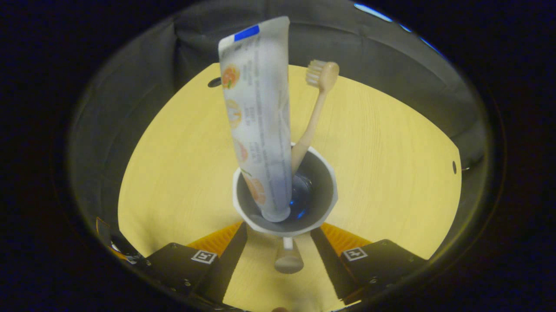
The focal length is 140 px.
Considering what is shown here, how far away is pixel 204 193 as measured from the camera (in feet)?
0.711

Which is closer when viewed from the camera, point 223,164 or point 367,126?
point 223,164

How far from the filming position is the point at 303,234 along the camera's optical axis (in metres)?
0.194

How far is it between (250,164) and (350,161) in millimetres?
216

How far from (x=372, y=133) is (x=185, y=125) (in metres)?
0.428

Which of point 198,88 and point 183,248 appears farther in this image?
point 198,88

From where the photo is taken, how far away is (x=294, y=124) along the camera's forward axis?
0.262m

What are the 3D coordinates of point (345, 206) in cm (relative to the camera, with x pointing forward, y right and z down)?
(20.8, 11.4, 9.1)

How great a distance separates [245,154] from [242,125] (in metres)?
0.018

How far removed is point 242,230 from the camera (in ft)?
0.451

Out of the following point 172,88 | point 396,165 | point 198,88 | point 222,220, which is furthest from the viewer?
point 172,88

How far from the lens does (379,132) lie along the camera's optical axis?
0.257 metres

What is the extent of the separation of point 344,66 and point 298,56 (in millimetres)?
150

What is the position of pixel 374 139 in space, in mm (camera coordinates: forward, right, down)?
(251, 209, -50)

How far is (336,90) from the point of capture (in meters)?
0.299

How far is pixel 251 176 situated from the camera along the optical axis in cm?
8.6

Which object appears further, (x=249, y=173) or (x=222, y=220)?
(x=222, y=220)

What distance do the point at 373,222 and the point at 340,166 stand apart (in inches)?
5.72

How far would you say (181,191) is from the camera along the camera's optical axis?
21.6cm

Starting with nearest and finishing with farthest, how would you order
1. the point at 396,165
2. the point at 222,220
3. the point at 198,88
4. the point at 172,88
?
the point at 222,220 → the point at 396,165 → the point at 198,88 → the point at 172,88

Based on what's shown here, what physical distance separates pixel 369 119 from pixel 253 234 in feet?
1.188

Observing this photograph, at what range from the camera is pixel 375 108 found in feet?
0.926

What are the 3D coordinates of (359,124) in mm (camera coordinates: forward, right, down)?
(263, 179, -88)
